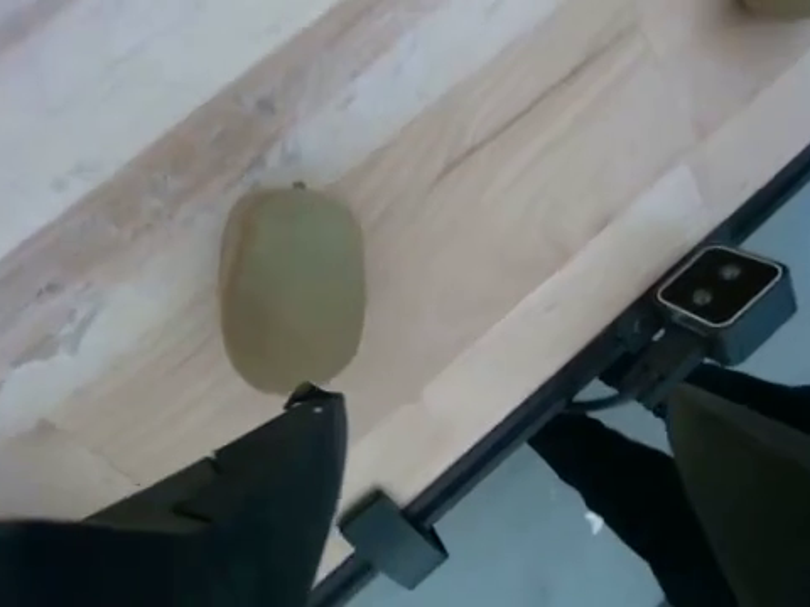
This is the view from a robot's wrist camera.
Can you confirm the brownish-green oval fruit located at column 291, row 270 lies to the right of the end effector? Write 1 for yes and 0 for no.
0
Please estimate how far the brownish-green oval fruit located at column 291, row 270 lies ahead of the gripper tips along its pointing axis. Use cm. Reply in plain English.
The remaining forward travel before the fingers are even with the brownish-green oval fruit located at column 291, row 270 is 6 centimeters.
